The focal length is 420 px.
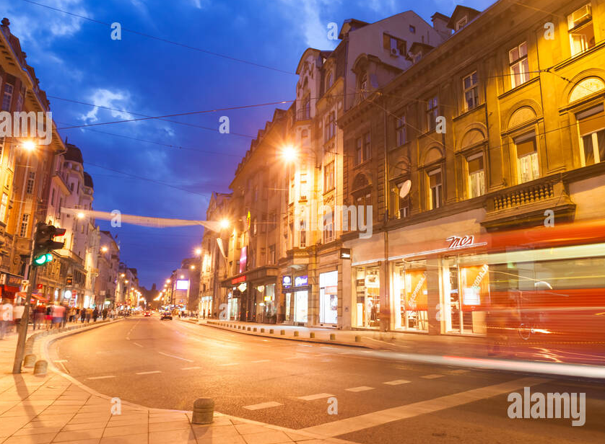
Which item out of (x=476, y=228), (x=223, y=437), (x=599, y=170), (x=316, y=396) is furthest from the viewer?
(x=476, y=228)

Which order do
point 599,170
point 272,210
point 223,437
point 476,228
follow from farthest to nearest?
1. point 272,210
2. point 476,228
3. point 599,170
4. point 223,437

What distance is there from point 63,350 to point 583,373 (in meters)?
19.0

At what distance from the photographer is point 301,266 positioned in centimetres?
3464

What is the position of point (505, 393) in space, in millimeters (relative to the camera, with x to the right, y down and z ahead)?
(4126, 3497, 8068)

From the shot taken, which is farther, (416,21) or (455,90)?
(416,21)

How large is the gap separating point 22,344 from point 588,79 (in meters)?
20.7

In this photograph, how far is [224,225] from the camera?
2941cm

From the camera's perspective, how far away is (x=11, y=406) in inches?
281

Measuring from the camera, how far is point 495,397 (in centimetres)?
775

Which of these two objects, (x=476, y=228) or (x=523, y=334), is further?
(x=476, y=228)

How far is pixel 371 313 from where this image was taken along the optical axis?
26200 mm

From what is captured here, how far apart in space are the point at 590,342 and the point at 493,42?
16.5 metres

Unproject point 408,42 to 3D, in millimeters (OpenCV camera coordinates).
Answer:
(8541, -14142, 34201)

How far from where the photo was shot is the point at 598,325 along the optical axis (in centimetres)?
898

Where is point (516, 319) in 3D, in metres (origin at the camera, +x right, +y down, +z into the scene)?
(6.04, 2.75, 11.29)

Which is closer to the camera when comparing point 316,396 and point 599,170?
point 316,396

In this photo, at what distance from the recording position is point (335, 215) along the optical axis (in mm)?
31625

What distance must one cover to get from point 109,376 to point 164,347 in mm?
8402

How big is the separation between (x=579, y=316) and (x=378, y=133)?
20305 millimetres

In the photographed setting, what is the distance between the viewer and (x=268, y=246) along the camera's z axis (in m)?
44.6

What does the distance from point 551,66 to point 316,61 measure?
2436 cm

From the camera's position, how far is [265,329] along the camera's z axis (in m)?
31.8
